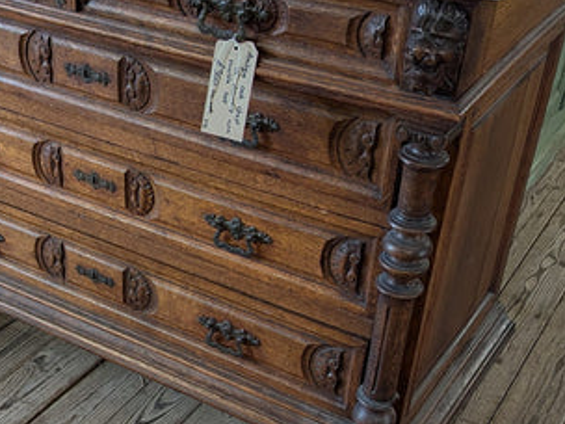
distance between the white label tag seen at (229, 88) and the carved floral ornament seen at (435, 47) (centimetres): 28
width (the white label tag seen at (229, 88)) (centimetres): 5
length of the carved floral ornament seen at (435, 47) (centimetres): 11
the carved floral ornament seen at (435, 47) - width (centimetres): 7
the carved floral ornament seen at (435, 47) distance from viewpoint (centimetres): 148
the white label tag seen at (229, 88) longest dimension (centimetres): 12
